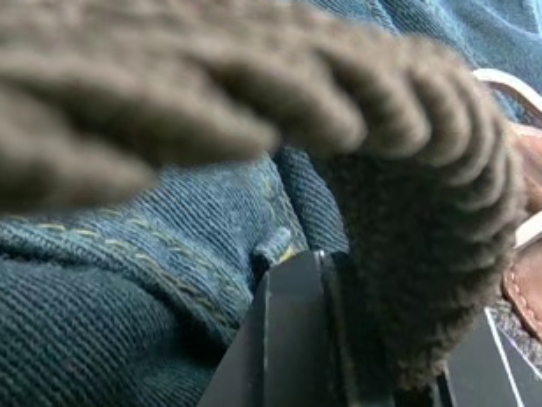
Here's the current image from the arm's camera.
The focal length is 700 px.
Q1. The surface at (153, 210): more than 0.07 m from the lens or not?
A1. Yes

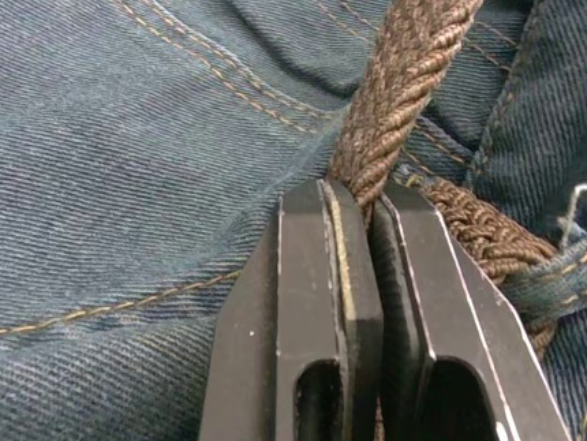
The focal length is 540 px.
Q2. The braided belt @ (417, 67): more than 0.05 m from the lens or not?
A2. Yes

